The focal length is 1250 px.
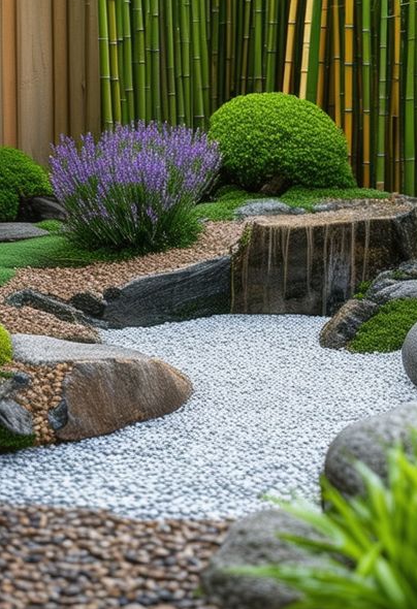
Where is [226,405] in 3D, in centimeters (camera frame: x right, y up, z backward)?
(6, -32, -402)

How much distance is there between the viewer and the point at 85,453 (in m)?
3.47

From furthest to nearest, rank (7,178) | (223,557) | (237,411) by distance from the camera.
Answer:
(7,178) > (237,411) > (223,557)

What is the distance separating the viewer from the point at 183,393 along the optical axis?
400 centimetres

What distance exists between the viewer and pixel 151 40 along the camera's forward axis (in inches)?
278

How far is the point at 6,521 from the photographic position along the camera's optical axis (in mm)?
2801

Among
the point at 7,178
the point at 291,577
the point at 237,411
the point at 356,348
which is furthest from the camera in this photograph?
the point at 7,178

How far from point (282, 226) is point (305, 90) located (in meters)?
1.76

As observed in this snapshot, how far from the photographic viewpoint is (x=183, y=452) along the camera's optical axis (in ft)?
11.5

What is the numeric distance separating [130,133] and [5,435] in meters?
2.80

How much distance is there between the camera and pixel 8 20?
716cm

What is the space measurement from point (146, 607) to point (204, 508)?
652 millimetres

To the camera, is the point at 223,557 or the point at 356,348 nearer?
the point at 223,557

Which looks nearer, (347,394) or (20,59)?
(347,394)

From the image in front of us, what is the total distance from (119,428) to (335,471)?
140 centimetres

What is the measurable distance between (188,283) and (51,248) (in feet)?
2.67

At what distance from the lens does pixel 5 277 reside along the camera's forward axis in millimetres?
5192

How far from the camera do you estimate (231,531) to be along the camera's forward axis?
96.8 inches

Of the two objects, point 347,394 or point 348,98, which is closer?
point 347,394

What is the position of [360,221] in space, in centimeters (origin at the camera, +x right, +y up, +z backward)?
(65, 36, -538)

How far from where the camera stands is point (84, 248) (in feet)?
18.6

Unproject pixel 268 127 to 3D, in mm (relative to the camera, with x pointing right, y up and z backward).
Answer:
(304, 890, -6287)

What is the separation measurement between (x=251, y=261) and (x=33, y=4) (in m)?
2.71
